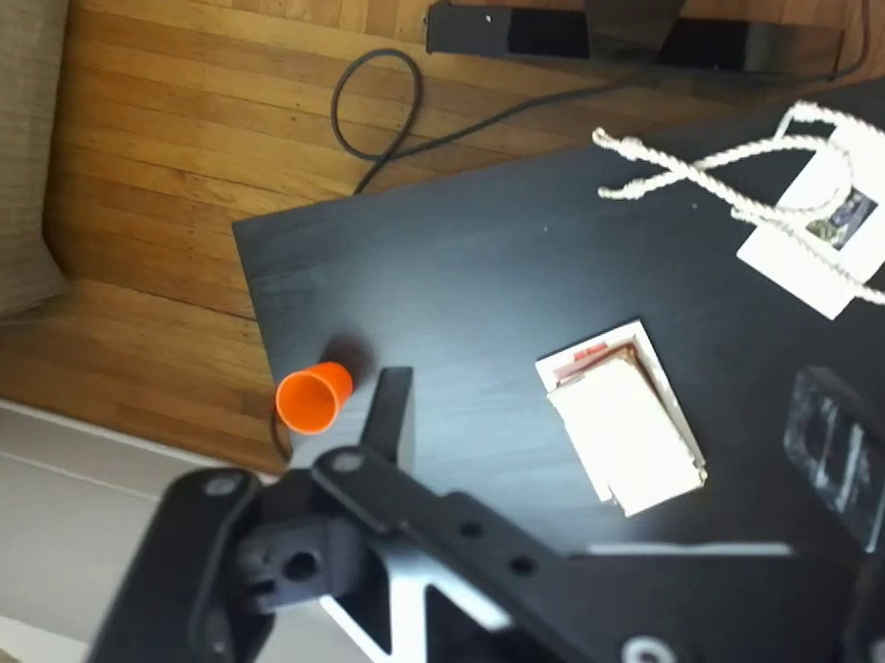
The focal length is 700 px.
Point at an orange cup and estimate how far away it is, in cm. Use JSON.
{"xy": [314, 390], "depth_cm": 88.4}
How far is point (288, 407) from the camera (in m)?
0.853
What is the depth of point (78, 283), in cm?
153.1
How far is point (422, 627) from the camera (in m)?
0.100
